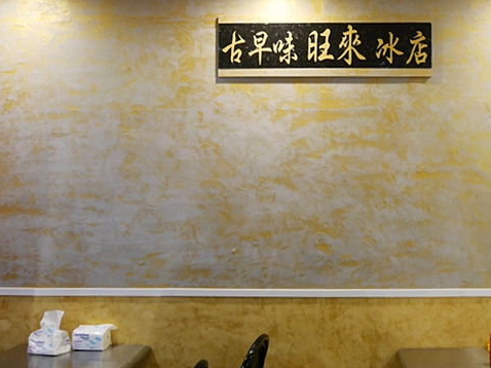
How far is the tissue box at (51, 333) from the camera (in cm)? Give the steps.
Edge pixels: (48, 310), (48, 355)
True size ≈ 18.8 cm
Apparent size = 355 - 310 = 45 px
Focal length ≈ 620 px
Depth = focal length · true size / apparent size = 620 · 18.8 / 45 = 259.0 cm
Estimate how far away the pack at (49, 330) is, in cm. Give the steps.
Edge pixels: (49, 310), (49, 356)
True size ≈ 18.9 cm
Apparent size = 356 - 310 = 46 px
Depth = focal length · true size / apparent size = 620 · 18.9 / 46 = 254.7 cm
